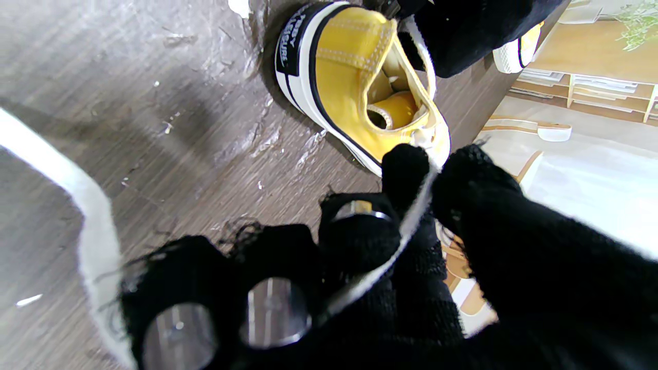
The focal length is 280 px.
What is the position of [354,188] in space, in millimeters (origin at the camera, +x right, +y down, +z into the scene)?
(32, -2, 319)

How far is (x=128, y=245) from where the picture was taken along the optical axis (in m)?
0.144

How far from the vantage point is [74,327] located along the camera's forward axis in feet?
0.454

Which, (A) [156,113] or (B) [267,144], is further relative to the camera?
(B) [267,144]

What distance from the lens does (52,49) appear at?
0.096 m

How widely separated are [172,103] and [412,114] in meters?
0.141

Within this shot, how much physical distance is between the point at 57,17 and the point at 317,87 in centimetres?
10.5

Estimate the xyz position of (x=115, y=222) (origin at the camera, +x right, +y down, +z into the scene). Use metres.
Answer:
(-0.102, 0.016, 0.135)

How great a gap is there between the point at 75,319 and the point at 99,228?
50mm

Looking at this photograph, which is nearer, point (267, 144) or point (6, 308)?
point (6, 308)

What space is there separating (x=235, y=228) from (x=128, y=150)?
8.9 centimetres

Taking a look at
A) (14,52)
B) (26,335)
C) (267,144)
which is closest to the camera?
(14,52)

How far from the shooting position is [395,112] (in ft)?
0.604

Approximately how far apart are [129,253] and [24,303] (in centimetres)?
4.2

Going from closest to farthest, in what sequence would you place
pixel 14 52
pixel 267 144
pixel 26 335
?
pixel 14 52, pixel 26 335, pixel 267 144

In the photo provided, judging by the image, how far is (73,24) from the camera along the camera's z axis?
0.320ft

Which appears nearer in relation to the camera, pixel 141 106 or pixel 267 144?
pixel 141 106

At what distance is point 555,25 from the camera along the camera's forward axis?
0.531 m

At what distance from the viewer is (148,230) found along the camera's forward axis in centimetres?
14.9

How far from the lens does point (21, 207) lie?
0.106 m

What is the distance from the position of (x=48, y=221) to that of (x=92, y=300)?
5.0 centimetres

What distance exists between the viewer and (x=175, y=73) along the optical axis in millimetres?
129

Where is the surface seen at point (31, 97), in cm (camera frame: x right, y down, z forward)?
(-10.3, -3.2, 9.6)
